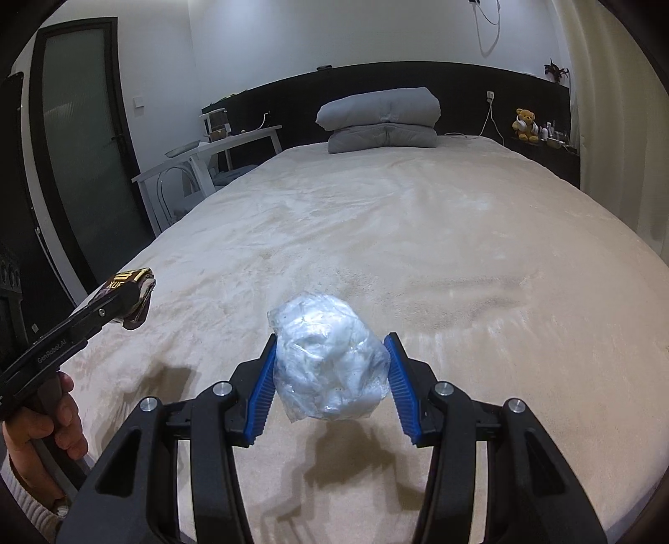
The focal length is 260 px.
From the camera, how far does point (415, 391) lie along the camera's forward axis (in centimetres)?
7.7

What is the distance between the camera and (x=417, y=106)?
42.68 inches

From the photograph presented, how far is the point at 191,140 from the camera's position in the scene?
1644 mm

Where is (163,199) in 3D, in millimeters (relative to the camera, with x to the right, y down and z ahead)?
(-1031, -481, 1283)

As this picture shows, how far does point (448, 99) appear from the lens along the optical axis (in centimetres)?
131.6

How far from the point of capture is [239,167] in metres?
1.93

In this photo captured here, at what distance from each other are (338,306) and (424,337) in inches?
6.16

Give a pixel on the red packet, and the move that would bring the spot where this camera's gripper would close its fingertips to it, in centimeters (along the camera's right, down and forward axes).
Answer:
(135, 320), offset (-15.4, -0.3, 2.8)

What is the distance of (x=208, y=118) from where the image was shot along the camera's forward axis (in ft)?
4.39

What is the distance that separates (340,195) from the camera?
2.007ft

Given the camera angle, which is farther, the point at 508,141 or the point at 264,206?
the point at 508,141

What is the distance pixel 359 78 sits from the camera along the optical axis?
137.7 cm

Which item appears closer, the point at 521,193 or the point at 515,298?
the point at 515,298

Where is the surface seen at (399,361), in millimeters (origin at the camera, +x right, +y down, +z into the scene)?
(27, 33, 95)

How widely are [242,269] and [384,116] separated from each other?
3.957 feet

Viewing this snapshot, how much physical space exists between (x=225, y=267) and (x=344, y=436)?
1.099 feet

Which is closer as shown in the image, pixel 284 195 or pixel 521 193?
pixel 521 193

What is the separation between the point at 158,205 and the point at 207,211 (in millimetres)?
877
